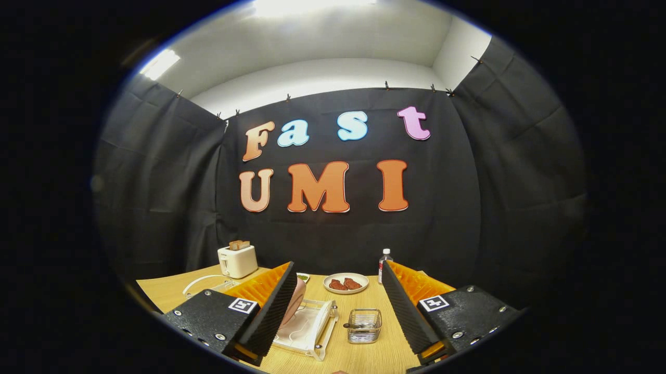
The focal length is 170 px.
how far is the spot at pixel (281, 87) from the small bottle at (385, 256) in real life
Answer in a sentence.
A string stretched from the small bottle at (385, 256) to the spot at pixel (281, 87) would measure 64.6 in.

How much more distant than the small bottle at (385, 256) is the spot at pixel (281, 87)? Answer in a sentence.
The front-to-back separation from the small bottle at (385, 256) back to the spot at pixel (281, 87) is 21.6 in.

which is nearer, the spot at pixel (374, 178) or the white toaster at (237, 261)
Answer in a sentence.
Of the spot at pixel (374, 178) and the white toaster at (237, 261), the lower depth value goes to the white toaster at (237, 261).

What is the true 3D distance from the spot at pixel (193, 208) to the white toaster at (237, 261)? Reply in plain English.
Straight-line distance, the spot at pixel (193, 208) to the white toaster at (237, 261): 25.0 in.

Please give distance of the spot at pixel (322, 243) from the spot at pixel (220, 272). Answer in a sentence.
The spot at pixel (220, 272) lies at a distance from the spot at pixel (322, 243) of about 23.3 in.

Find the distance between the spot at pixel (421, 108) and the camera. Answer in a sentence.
Looking through the camera, the spot at pixel (421, 108) is about 34.1 in away.

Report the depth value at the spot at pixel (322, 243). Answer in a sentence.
The range from the camera to the spot at pixel (322, 243) is 34.0 in.

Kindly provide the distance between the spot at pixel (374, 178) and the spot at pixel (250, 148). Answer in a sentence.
A straight line from the spot at pixel (374, 178) to the spot at pixel (250, 148) would be 35.6 in long.

